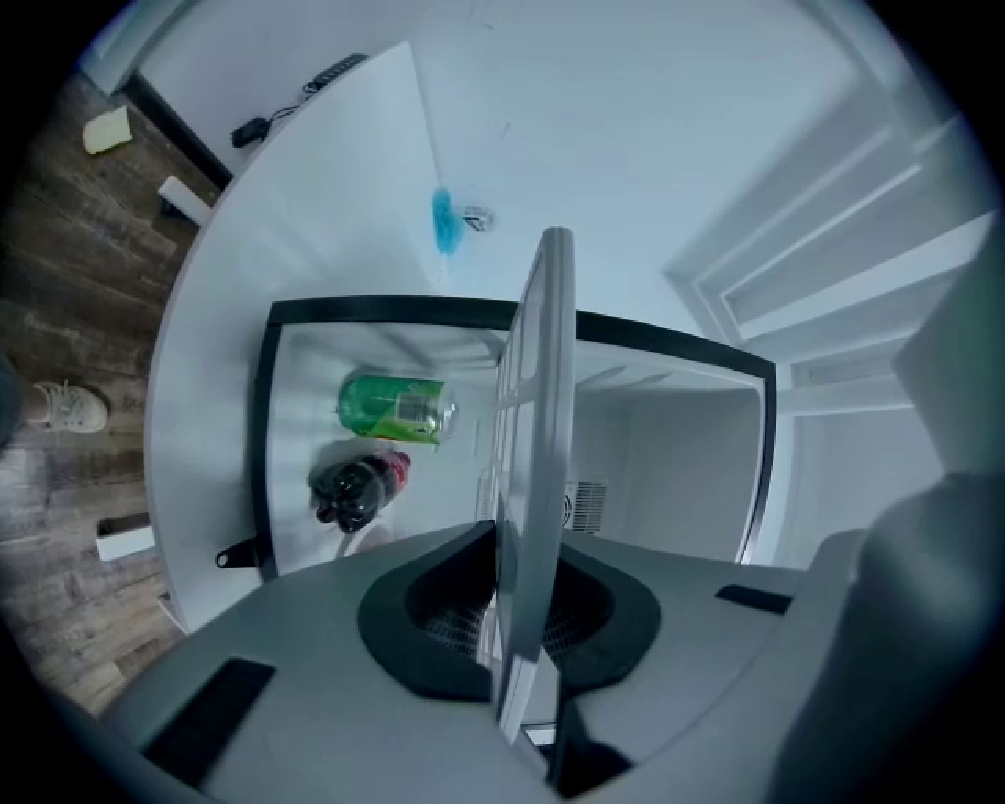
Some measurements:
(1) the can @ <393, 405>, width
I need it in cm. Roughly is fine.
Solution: 6 cm
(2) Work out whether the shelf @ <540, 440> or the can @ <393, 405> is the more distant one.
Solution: the can
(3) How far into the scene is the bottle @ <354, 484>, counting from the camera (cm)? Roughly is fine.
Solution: 18 cm
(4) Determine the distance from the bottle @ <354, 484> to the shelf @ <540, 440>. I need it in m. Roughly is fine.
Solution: 0.19 m
